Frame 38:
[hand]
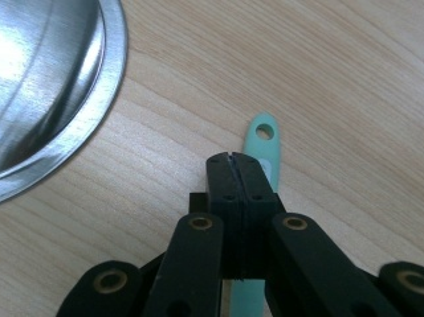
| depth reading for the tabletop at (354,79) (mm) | 138 |
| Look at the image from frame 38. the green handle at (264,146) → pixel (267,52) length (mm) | 48 |
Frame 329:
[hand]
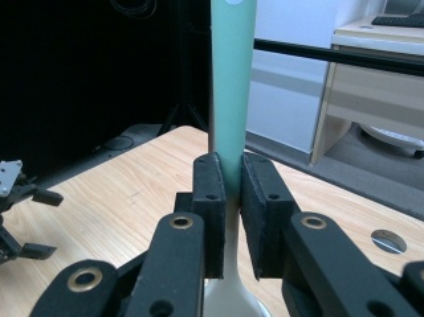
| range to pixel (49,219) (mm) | 503 |
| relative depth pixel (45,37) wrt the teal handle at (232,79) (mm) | 1206 |
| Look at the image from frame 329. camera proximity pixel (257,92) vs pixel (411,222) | pixel (411,222) |
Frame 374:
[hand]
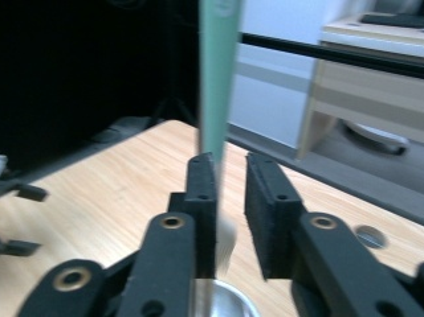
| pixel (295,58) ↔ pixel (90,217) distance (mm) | 1357 |
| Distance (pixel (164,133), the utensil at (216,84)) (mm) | 588 |
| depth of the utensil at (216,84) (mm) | 161 |
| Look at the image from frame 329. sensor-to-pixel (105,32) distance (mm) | 1512 |
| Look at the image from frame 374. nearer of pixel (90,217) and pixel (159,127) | pixel (90,217) |
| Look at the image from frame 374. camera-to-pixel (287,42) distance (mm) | 1218 |
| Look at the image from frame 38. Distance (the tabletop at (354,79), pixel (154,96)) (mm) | 94 |
